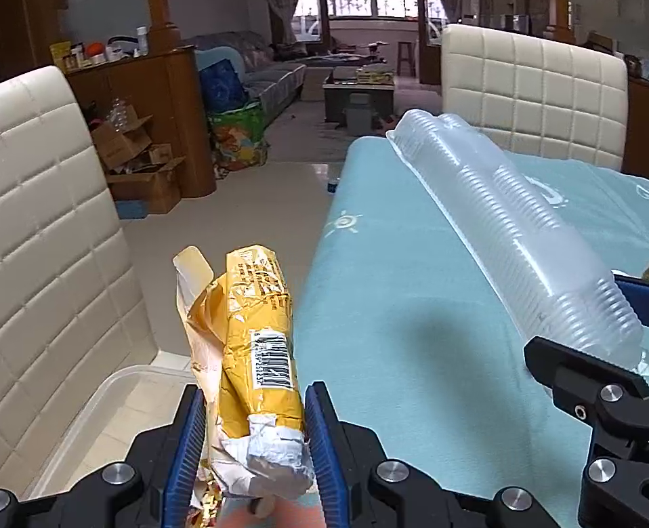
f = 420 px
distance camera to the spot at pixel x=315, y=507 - 17.7 cm
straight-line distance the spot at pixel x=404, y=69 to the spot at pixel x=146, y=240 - 489.1 cm
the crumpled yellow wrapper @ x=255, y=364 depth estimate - 11.3 cm
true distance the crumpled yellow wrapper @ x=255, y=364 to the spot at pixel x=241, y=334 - 1.3 cm
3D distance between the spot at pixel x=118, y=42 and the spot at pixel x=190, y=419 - 266.1 cm
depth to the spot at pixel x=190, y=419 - 9.3 cm
